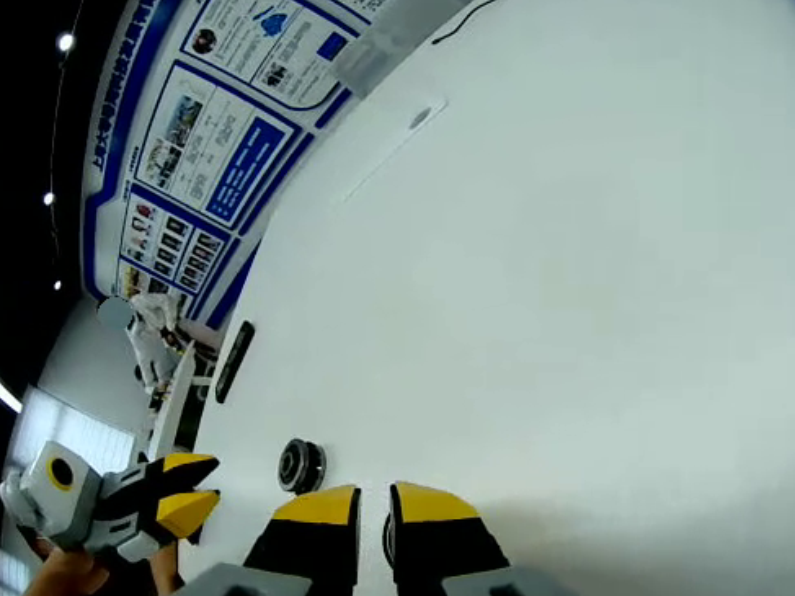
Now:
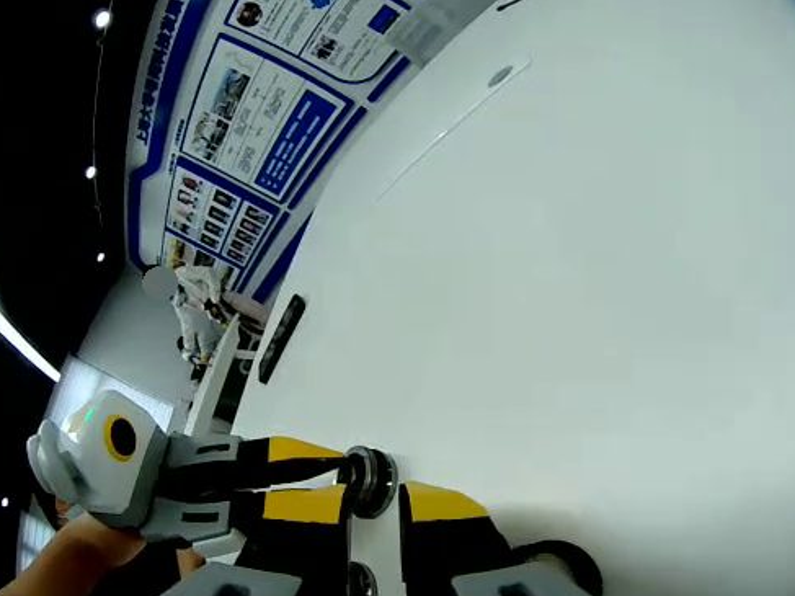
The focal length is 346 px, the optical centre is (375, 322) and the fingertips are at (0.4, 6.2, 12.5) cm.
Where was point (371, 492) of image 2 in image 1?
[299, 484]
